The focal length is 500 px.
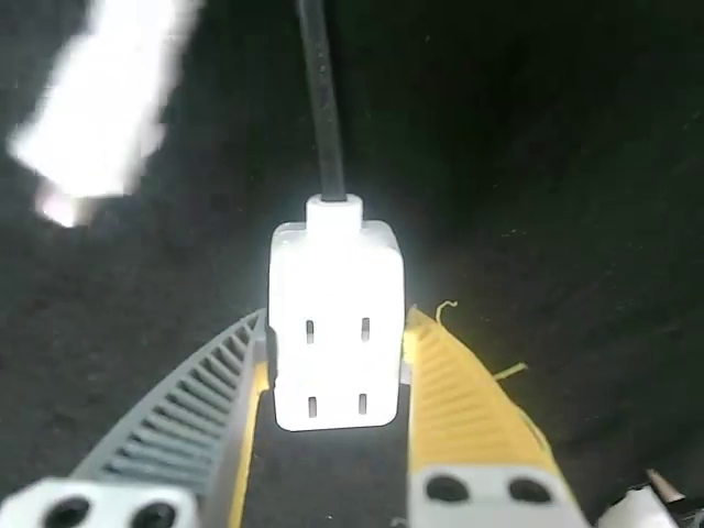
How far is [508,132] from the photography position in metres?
0.119

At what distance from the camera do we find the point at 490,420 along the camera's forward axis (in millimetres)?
91

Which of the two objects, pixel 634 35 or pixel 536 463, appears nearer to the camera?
pixel 536 463

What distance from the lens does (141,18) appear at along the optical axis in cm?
9.4

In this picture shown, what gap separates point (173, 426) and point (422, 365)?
53 millimetres

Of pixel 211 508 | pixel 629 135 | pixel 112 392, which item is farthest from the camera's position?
pixel 112 392

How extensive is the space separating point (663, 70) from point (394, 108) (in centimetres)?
6.3

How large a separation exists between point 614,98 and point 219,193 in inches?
3.71

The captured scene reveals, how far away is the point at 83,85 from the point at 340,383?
8.6 cm

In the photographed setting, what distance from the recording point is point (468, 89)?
11.2 centimetres

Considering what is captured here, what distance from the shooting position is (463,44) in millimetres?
106

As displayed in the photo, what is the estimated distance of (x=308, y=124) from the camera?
111 mm

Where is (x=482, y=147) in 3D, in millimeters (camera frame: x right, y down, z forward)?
(34, -26, 120)

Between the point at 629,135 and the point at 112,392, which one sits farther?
the point at 112,392

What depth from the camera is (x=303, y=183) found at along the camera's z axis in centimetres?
11.8

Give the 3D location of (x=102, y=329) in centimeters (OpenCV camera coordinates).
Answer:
(-6.1, 1.9, 13.0)

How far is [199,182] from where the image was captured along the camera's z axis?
0.111 m

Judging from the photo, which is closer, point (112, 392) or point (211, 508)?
point (211, 508)

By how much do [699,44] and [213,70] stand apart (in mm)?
108

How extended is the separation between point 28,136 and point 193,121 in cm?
3.4

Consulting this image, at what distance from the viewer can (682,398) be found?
7.42 inches

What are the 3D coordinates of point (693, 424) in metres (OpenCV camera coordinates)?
(0.142, 0.067, 0.200)

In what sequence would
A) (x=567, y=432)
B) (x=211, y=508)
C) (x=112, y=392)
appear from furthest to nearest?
(x=567, y=432) → (x=112, y=392) → (x=211, y=508)
